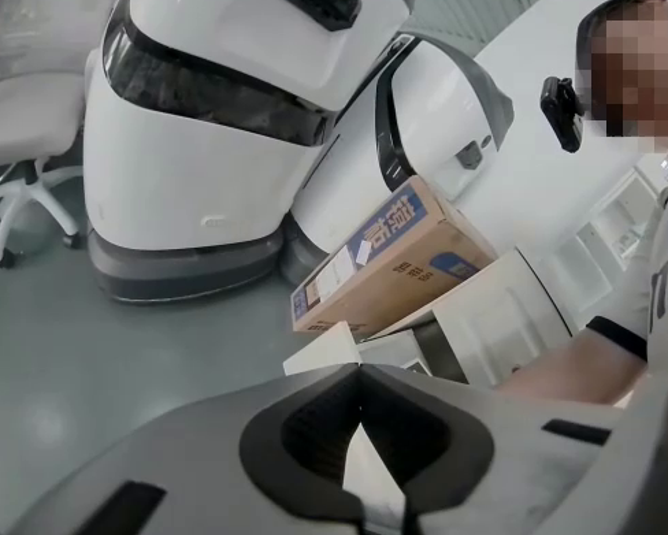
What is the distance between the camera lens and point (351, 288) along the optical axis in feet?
1.848

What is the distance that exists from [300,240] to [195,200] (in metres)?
0.444

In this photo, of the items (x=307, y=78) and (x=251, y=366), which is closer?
(x=307, y=78)

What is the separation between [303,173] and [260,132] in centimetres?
22.0

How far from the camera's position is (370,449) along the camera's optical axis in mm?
228

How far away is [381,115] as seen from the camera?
531mm

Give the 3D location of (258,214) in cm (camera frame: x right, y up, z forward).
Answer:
(-21.9, 15.1, 57.3)

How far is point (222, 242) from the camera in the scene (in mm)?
564

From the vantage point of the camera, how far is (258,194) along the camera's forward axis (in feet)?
1.663

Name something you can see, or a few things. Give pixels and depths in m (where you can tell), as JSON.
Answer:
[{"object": "cardboard box", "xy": [394, 255], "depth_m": 0.455}, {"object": "white chair", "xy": [4, 118]}]

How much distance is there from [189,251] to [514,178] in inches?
50.84

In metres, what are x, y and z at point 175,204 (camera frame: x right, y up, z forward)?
(-0.338, 0.130, 0.380)

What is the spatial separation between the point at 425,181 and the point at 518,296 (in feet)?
1.042

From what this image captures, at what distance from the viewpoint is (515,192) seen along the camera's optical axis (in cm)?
69.8

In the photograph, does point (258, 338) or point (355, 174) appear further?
point (258, 338)

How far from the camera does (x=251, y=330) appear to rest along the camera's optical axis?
0.726 m

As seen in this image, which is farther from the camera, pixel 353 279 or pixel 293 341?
pixel 293 341

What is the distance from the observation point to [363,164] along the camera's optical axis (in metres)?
0.591
